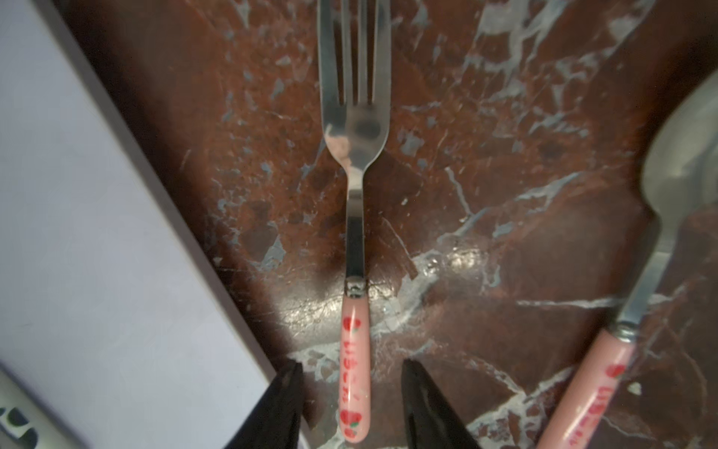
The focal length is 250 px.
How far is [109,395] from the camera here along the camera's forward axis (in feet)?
0.465

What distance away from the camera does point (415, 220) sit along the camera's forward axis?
0.099 metres

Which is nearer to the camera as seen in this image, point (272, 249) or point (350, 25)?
point (350, 25)

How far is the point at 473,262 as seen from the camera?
10.3 centimetres

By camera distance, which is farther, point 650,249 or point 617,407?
point 617,407

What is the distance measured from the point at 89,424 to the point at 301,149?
205 millimetres

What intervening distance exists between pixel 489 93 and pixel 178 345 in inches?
6.67

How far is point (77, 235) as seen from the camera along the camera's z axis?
110 millimetres

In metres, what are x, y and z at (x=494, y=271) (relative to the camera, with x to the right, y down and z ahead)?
(0.058, 0.018, 0.103)

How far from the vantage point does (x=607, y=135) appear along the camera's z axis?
0.084 meters

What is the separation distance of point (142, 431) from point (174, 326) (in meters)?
0.084

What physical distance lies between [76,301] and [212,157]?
10.2cm

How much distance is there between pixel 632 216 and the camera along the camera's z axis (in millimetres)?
92

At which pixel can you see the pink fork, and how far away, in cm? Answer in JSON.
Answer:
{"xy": [356, 233], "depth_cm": 9.6}

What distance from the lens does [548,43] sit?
0.255ft

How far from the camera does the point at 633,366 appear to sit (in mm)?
113

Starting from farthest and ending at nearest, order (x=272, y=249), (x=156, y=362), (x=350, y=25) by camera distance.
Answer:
(x=156, y=362) → (x=272, y=249) → (x=350, y=25)

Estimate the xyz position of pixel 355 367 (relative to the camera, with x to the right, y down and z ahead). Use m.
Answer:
(0.001, 0.057, 0.109)
